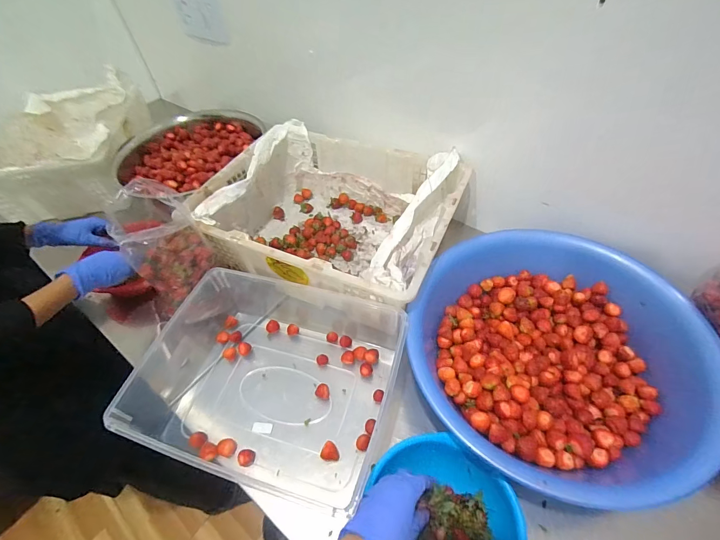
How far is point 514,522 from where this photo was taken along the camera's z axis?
425 mm

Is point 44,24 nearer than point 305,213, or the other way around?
point 305,213

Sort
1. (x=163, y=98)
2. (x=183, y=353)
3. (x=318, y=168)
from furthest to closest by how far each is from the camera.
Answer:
1. (x=163, y=98)
2. (x=318, y=168)
3. (x=183, y=353)

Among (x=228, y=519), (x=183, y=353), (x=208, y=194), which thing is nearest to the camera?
(x=183, y=353)

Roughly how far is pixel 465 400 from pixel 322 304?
32.5 centimetres

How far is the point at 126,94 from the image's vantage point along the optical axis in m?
1.04

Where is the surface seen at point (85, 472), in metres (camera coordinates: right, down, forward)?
(-0.974, 0.720, 1.287)

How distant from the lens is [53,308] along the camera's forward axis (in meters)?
0.59

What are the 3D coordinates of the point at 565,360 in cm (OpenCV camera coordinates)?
(31.4, 13.9, 55.4)

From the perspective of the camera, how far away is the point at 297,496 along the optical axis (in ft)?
1.69

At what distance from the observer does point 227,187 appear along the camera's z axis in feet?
2.35

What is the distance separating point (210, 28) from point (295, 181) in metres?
0.48

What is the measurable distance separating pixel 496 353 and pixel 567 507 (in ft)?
0.71

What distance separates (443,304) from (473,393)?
0.18m

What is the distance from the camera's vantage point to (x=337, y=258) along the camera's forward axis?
0.79m

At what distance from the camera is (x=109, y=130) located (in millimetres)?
906

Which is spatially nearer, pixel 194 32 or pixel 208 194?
pixel 208 194

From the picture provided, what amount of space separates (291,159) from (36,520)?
1.35 meters

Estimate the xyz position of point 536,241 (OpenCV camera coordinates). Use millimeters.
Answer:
(318, -52, 655)

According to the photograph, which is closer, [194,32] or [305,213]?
[305,213]

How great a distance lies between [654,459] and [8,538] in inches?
65.56

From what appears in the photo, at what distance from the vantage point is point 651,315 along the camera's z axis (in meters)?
0.57

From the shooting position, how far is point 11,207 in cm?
90.7
